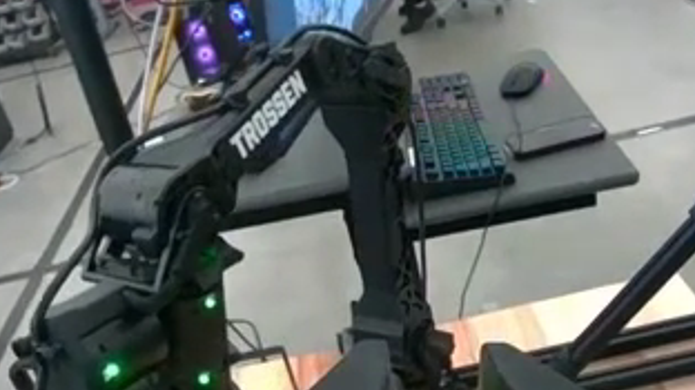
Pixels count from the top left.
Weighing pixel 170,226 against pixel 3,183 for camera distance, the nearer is pixel 170,226.
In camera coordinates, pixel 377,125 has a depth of 0.64 m.
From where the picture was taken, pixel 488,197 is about 1.24 m away.
